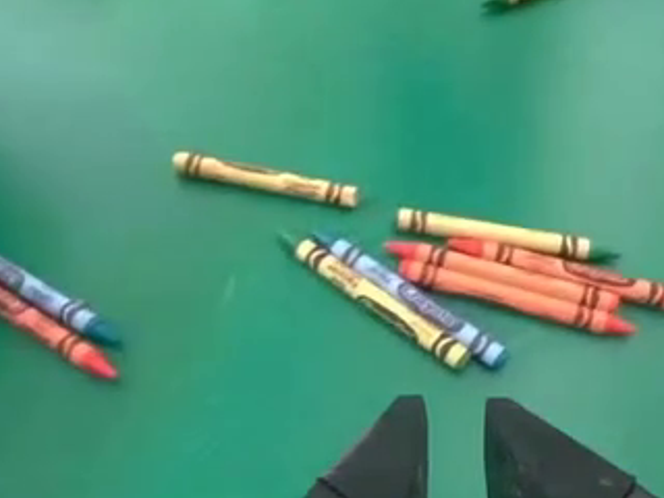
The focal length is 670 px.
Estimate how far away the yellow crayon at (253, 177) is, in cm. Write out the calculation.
Physical span ≈ 7.9 cm
Edge pixels: (172, 161), (357, 198)
Apparent span = √((357 - 172)² + (198 - 161)²) = 189 px
Depth = focal length · physical span / apparent span = 670 · 7.9 / 189 = 28.0 cm
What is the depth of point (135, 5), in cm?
32.6
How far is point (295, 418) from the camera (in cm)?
24.0
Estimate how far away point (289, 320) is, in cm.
25.6
